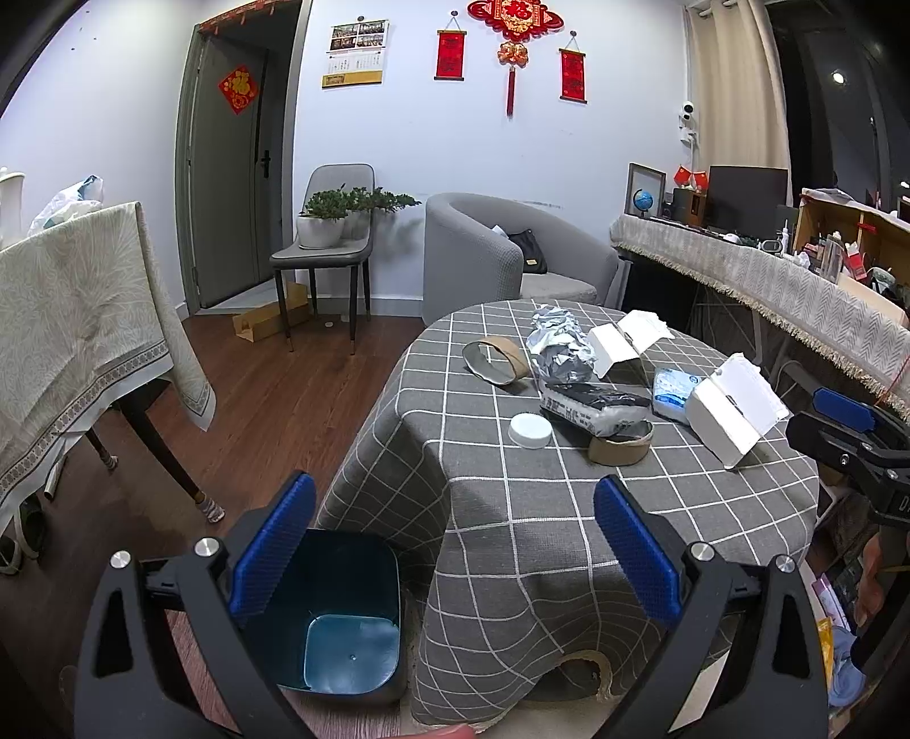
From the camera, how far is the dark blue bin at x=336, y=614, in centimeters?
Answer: Around 52.2 cm.
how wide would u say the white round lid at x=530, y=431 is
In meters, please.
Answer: Somewhere near 0.031 m.
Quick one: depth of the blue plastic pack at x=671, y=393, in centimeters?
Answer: It's 27.7 cm away.
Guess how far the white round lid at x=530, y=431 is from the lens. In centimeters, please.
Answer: It's roughly 23.7 cm from the lens.
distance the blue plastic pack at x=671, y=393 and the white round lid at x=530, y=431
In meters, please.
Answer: 0.155 m
